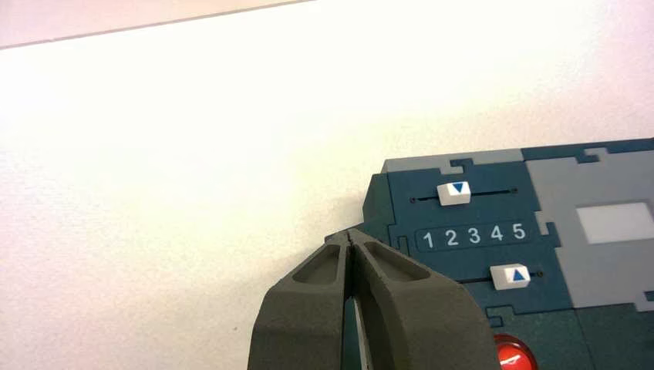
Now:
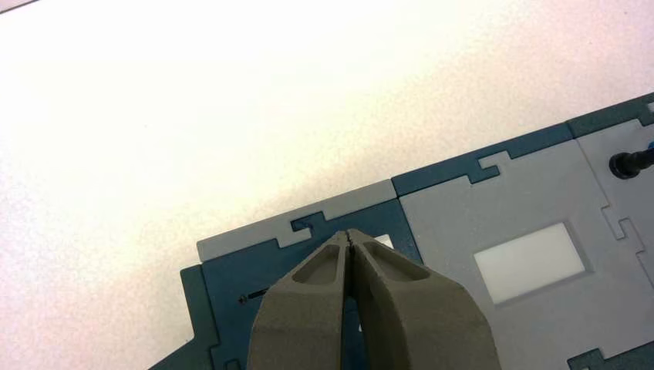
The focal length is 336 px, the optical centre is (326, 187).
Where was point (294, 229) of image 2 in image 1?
[452, 165]
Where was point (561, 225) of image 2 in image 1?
[643, 204]
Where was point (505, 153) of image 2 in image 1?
[604, 149]
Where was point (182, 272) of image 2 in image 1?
[373, 175]
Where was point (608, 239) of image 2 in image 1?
out of view
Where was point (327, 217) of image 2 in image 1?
[474, 163]
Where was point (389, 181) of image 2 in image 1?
[519, 150]
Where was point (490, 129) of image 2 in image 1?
hidden
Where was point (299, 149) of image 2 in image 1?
[424, 140]
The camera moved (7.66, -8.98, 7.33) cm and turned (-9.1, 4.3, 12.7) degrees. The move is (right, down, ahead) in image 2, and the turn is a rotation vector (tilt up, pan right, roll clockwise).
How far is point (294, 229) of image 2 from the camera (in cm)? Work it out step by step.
Same point in image 1: (452, 165)
Lens distortion: small
Corrected for the turn = (452, 165) rotated by (9.1, -4.3, -12.7) degrees = (414, 87)
Disparity in y = 87 − 229 = -142 px
Pixels from centre = 87 − 187 = -100 px
Depth = (focal length × move down − pixels from centre × move ahead) ÷ disparity = (336 × (-8.98) − (-100) × 7.33) ÷ (-142) = (-3017.28 − (-733)) ÷ (-142) = -2284.28 ÷ (-142) = 16.1 cm
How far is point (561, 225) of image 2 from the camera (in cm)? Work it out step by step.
Same point in image 1: (643, 204)
Lens distortion: small
Corrected for the turn = (643, 204) rotated by (9.1, -4.3, -12.7) degrees = (595, 87)
Disparity in y = 87 − 225 = -138 px
Pixels from centre = 87 − 187 = -100 px
Depth = (focal length × move down − pixels from centre × move ahead) ÷ disparity = (336 × (-8.98) − (-100) × 7.33) ÷ (-138) = (-3017.28 − (-733)) ÷ (-138) = -2284.28 ÷ (-138) = 16.6 cm
